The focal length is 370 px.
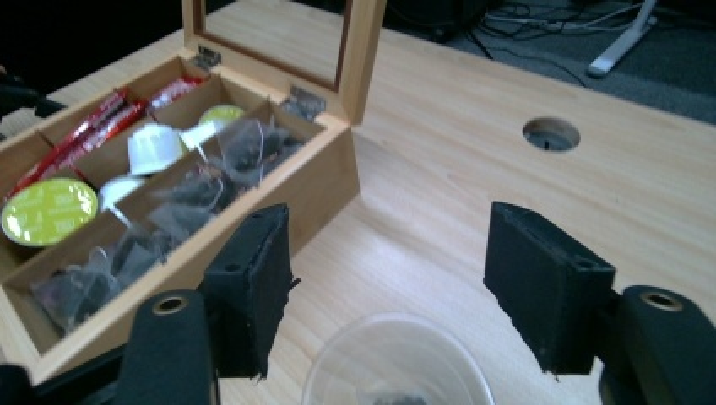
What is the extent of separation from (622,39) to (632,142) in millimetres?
1590

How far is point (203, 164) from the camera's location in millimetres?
262

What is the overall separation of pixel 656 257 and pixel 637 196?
2.21 inches

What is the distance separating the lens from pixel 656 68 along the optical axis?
4.684 feet

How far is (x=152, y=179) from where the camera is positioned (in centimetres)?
25.0

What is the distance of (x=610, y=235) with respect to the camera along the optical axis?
0.884 feet

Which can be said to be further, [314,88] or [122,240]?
[314,88]

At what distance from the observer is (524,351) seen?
22.6cm

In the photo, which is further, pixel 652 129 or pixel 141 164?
pixel 652 129

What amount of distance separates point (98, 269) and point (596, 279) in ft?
0.87

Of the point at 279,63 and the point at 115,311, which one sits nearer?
the point at 115,311

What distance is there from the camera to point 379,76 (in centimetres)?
43.1

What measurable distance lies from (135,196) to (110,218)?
0.02 meters

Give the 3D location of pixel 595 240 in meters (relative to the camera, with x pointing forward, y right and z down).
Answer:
(0.268, 0.175, 0.028)

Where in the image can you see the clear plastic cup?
(397, 358)

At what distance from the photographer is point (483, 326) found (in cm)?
23.8

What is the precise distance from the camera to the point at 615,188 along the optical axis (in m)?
0.30

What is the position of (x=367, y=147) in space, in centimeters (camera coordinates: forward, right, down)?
(35.7, 1.0, -5.3)
